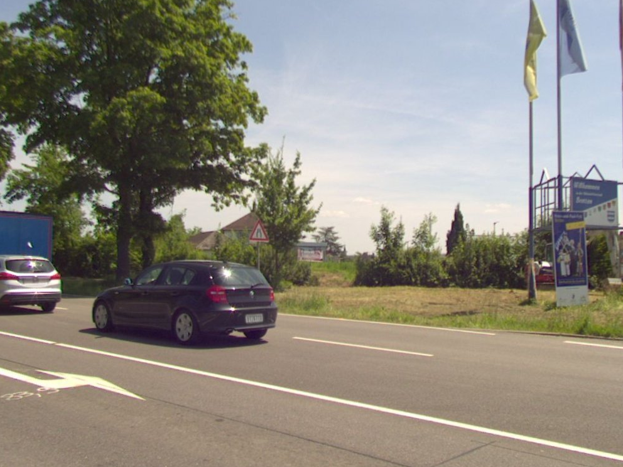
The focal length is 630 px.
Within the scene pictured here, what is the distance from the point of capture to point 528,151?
2350 centimetres

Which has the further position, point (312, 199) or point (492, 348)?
point (312, 199)

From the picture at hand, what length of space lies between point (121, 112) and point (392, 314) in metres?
14.6

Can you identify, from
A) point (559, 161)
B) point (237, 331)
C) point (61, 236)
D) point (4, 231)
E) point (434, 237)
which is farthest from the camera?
point (434, 237)

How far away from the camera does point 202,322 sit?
10.1 metres

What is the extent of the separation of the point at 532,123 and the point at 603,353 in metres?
15.2

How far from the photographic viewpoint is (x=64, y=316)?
1559 centimetres

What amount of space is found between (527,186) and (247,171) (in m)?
13.7

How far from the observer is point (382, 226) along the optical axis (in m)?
38.2

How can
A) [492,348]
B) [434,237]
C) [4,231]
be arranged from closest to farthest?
[492,348]
[4,231]
[434,237]

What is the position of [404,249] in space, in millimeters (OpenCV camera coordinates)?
(5661, 953, 37772)

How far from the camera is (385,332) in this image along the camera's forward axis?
12.8m

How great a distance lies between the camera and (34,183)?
41.7 m

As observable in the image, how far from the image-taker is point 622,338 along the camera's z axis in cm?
1238

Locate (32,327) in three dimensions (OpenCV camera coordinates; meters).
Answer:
(-5.59, 1.85, 12.66)

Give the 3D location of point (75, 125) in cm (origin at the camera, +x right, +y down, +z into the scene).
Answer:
(-1006, -446, 2700)

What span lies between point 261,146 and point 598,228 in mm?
15538

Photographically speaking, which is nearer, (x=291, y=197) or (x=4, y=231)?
(x=4, y=231)

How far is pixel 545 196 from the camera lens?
2330 centimetres

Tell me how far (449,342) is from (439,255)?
26.6m

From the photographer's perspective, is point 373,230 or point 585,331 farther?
point 373,230

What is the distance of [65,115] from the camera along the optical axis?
27.8m

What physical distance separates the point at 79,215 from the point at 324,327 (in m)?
35.8
